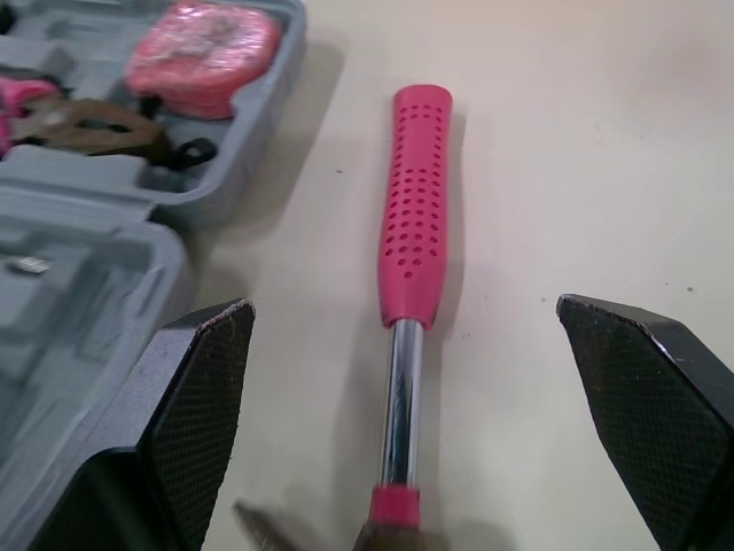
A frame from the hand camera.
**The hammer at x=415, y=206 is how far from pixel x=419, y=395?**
6.2cm

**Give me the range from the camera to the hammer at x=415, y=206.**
15.0cm

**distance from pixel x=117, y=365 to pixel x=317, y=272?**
6.5cm

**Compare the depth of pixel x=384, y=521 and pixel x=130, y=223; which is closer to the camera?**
pixel x=384, y=521

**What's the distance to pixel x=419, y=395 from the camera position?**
12.5cm

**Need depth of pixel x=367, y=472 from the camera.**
12.3cm

